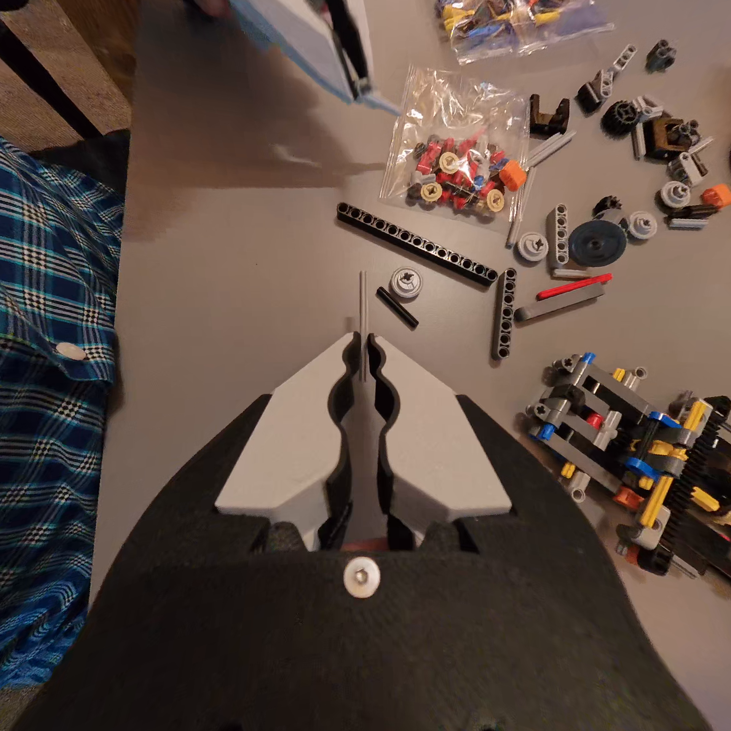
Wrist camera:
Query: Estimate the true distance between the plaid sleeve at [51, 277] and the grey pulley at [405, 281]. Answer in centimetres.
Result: approx. 16.9 centimetres
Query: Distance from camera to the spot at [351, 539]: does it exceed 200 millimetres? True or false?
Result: false
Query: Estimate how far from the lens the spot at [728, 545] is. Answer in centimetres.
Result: approx. 16.1 centimetres
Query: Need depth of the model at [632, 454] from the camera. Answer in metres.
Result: approx. 0.161 metres
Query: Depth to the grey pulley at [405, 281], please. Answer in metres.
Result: approx. 0.176 metres
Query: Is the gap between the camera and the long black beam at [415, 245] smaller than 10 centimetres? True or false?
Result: false
